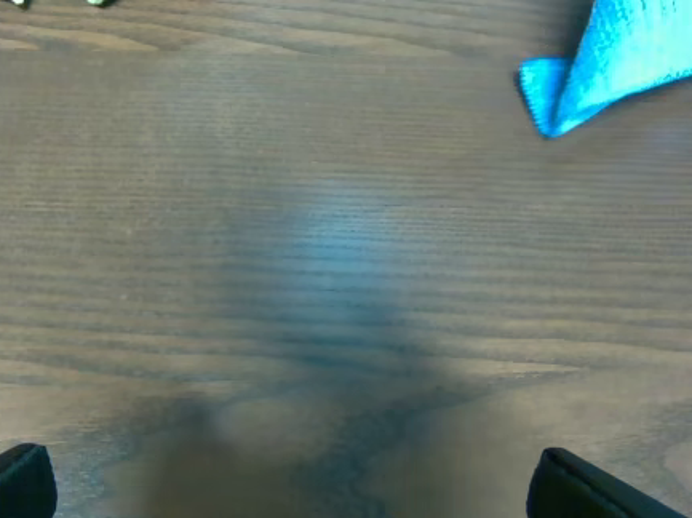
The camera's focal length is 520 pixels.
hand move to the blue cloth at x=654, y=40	19.4 cm right; 7.0 cm up; 23.0 cm forward
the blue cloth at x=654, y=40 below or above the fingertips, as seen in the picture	above
